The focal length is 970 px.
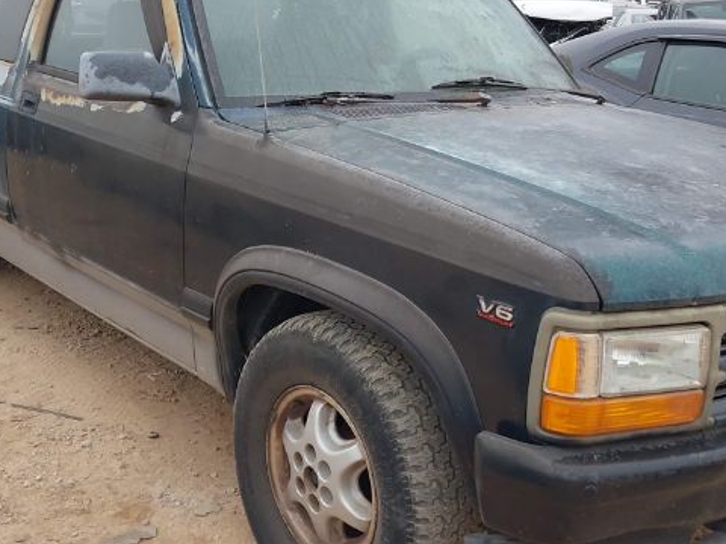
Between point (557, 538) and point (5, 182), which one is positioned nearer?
point (557, 538)

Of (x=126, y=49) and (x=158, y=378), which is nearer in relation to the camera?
(x=126, y=49)

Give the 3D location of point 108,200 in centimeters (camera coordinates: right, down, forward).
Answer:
(-86, -24, 329)

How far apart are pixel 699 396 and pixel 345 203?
946 mm

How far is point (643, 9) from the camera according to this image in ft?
65.9

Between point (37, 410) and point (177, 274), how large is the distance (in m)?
1.23

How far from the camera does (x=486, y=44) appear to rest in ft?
12.0

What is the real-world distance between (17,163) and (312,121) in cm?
156

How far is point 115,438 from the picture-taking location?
3.68m

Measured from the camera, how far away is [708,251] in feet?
6.95

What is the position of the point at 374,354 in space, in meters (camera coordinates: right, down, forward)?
(0.03, 0.20, 2.38)

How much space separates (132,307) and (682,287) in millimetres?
2002

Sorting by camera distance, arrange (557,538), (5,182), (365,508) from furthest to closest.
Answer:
(5,182)
(365,508)
(557,538)

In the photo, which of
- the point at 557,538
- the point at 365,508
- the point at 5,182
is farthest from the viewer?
the point at 5,182

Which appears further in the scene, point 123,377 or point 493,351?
point 123,377

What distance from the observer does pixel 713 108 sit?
5.20m

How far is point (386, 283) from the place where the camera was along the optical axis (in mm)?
2312

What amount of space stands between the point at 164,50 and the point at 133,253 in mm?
672

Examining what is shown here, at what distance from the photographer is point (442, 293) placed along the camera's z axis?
7.16 feet

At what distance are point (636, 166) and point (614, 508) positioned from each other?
3.20 feet

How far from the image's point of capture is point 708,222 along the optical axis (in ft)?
7.32

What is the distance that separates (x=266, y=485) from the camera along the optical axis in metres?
2.77

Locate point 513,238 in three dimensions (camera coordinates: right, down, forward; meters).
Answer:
(0.32, -0.07, 2.09)
